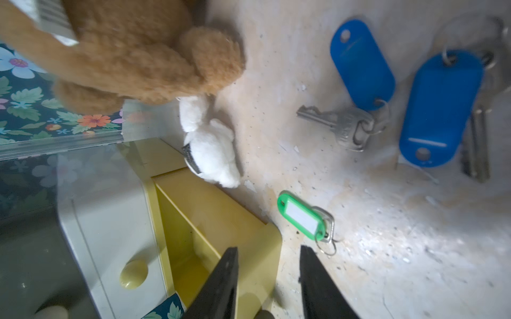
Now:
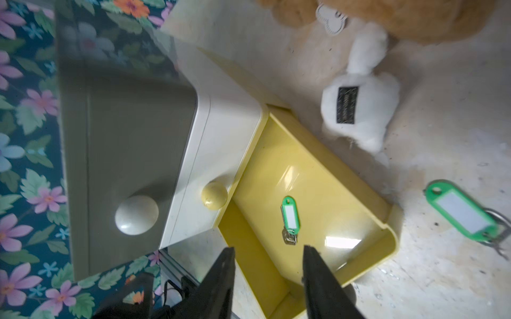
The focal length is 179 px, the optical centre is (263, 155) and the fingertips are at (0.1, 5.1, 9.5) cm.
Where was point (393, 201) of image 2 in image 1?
[269, 221]
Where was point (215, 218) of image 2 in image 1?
[165, 286]
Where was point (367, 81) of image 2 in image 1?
[193, 137]
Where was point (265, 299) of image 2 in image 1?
out of view
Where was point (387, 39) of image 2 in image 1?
[202, 97]
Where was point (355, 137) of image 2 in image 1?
[213, 180]
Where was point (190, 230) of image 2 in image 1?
[138, 310]
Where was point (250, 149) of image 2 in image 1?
[157, 218]
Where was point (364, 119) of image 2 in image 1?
[203, 166]
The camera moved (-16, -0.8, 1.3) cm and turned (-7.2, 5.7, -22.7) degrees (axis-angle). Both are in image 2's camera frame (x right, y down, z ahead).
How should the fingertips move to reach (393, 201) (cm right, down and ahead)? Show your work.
Same point in image 1: (269, 221)
Lens distortion: small
With the camera's turn undone = (269, 221) rotated by (7.2, -5.7, 22.7) degrees = (231, 191)
Disparity in x = 231 − 393 = -162 px
Pixels from centre = 231 − 263 = -32 px
Depth = (focal length × move right − pixels from centre × move ahead) ÷ disparity = (179 × (-16) − (-32) × 1.3) ÷ (-162) = (-2864 − (-41.6)) ÷ (-162) = -2822.4 ÷ (-162) = 17.4 cm
Right of the camera ≈ 12.6 cm
Down from the camera ≈ 4.2 cm
Offset = (right, down, depth) − fingertips = (12.6, 4.2, 17.4) − (0.1, 5.1, 9.5) = (12.5, -0.9, 7.9) cm
If I closed now, would that point be between the fingertips? no
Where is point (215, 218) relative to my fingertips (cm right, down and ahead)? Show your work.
Same point in image 1: (165, 286)
Lens distortion: small
With the camera's turn undone = (165, 286) rotated by (7.2, -5.7, 22.7) degrees = (108, 213)
Disparity in x = 108 − 215 = -107 px
Pixels from centre = 108 − 263 = -155 px
Depth = (focal length × move right − pixels from centre × move ahead) ÷ disparity = (179 × (-16) − (-155) × 1.3) ÷ (-107) = (-2864 − (-201.5)) ÷ (-107) = -2662.5 ÷ (-107) = 24.9 cm
Right of the camera ≈ -6.7 cm
Down from the camera ≈ 8.2 cm
Offset = (right, down, depth) − fingertips = (-6.7, 8.2, 24.9) − (0.1, 5.1, 9.5) = (-6.8, 3.1, 15.4) cm
If I closed now, would that point be between the fingertips? no
